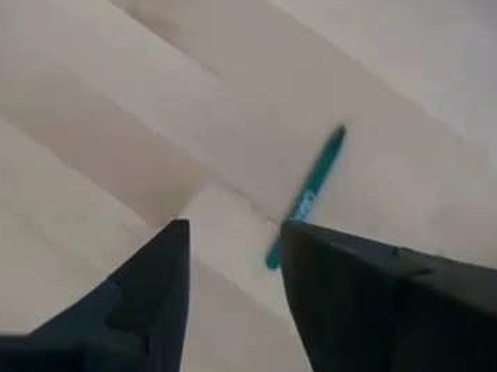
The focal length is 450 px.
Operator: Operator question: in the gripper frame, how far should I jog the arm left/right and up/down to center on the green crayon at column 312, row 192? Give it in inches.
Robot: 2.0 inches to the right; 1.8 inches down.
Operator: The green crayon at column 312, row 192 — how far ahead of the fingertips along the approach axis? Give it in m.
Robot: Roughly 0.123 metres.
